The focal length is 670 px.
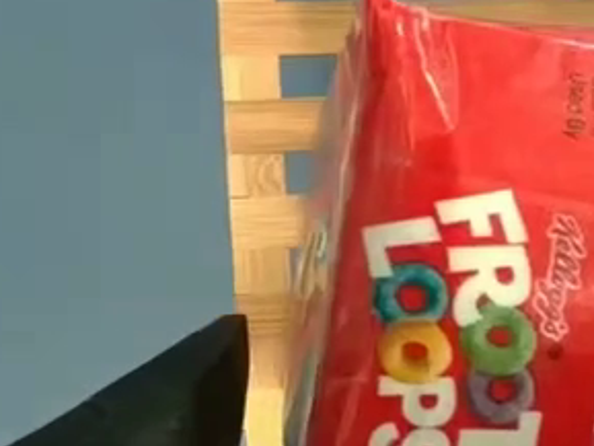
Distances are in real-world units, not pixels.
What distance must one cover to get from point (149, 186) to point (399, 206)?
30.5 centimetres

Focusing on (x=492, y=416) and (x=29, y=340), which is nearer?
(x=492, y=416)

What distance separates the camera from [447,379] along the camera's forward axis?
0.229 ft

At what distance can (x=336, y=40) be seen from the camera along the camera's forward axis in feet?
0.628

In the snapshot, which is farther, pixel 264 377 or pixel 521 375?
pixel 264 377

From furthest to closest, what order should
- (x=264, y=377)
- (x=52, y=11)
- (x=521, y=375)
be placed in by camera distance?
(x=52, y=11)
(x=264, y=377)
(x=521, y=375)

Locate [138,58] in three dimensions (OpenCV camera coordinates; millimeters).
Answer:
(-81, -86, 359)

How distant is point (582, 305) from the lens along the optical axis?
0.226 feet

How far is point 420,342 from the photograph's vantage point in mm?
70

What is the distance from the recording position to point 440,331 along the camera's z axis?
0.230 ft

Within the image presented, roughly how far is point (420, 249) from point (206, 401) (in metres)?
0.035

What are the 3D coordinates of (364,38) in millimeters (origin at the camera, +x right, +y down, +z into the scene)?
(8, -20, 73)

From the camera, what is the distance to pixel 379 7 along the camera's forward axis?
0.072 metres

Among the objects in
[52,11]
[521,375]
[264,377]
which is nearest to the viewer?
[521,375]

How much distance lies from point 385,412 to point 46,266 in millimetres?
322

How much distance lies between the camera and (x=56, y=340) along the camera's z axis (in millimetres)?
361

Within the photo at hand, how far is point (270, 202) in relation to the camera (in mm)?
196

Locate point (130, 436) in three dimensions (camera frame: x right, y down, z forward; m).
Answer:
(-0.016, 0.021, 0.068)

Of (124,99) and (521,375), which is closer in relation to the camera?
(521,375)

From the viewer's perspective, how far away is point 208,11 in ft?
1.180

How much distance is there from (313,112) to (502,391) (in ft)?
0.437
